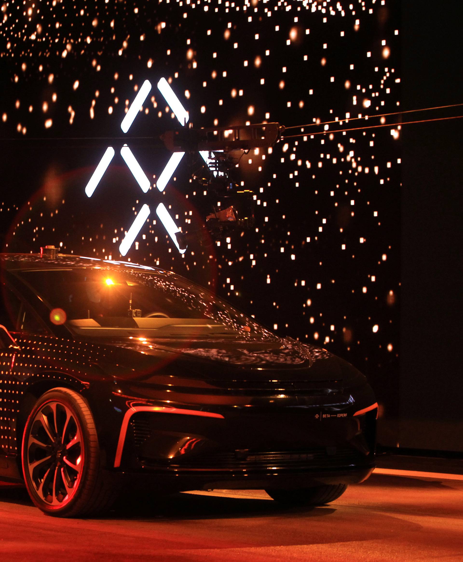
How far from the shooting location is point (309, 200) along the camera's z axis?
42.9 feet

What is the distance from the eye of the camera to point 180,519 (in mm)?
5793

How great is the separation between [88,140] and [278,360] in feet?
36.1

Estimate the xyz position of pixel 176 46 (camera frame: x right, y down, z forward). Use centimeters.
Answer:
(-80, -341, 1497)

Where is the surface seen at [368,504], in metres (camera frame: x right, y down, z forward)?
(0.88, 1.44, 6.65)

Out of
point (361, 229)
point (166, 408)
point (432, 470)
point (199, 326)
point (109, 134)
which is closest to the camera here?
point (166, 408)

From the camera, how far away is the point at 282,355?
6125 mm

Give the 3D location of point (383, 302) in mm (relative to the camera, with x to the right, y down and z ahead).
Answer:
(1794, 251, 12164)

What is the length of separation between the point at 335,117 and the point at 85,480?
325 inches

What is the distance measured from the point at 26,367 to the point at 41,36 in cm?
1251

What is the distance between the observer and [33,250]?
56.7 ft

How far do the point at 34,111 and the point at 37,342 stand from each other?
12.0m

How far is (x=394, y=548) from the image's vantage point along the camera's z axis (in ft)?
16.5

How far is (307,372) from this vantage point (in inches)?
232

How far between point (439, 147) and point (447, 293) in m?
1.68

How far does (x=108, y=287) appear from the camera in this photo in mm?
6832

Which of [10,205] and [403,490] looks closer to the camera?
[403,490]

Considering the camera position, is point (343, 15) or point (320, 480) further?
point (343, 15)

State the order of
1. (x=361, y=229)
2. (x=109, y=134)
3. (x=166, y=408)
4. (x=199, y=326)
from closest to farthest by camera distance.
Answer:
1. (x=166, y=408)
2. (x=199, y=326)
3. (x=361, y=229)
4. (x=109, y=134)

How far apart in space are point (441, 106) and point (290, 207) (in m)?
2.46

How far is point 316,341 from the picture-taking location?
12.9 metres

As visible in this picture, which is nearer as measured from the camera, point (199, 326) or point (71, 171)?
point (199, 326)

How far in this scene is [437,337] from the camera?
38.8 ft
